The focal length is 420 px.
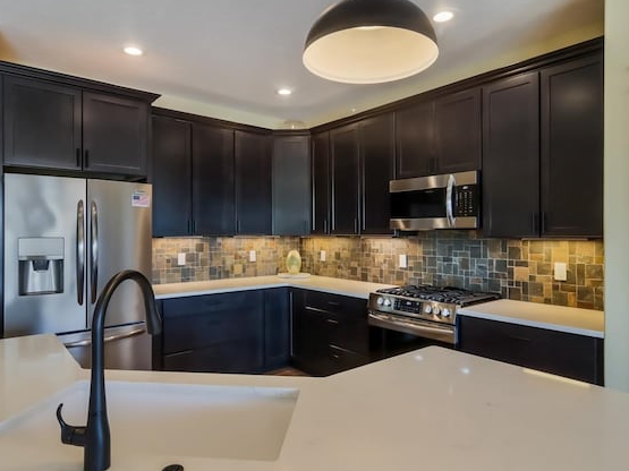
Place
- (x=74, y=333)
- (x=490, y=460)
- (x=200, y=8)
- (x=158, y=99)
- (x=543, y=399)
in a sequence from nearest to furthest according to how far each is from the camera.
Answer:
(x=490, y=460) → (x=543, y=399) → (x=200, y=8) → (x=74, y=333) → (x=158, y=99)

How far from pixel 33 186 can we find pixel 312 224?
2.40 m

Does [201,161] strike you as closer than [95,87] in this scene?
No

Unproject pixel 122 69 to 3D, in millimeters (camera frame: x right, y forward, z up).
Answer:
(-1465, 3165, 1269)

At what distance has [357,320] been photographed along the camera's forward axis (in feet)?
11.0

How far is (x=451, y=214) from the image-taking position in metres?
2.95

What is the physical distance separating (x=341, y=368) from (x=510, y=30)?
2.74 metres

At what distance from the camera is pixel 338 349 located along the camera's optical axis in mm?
3532

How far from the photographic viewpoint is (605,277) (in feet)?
6.83

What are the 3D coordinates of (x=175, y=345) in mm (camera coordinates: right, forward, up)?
(-1119, 3320, -887)

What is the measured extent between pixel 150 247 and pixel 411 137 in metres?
2.17

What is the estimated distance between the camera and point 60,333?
264 cm

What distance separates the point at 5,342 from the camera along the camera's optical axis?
68.7 inches

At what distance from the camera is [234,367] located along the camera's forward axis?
12.1 ft

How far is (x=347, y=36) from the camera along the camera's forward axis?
1.48m

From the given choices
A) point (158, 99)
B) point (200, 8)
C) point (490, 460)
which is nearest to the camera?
point (490, 460)

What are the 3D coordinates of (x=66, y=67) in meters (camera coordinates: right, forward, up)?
(-1.88, 3.13, 1.27)

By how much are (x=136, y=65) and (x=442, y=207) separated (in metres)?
2.49

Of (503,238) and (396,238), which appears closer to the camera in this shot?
(503,238)

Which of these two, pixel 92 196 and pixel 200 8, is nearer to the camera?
pixel 200 8

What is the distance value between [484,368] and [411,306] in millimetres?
1490

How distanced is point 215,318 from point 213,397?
2.38 meters

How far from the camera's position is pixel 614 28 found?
2.03 m
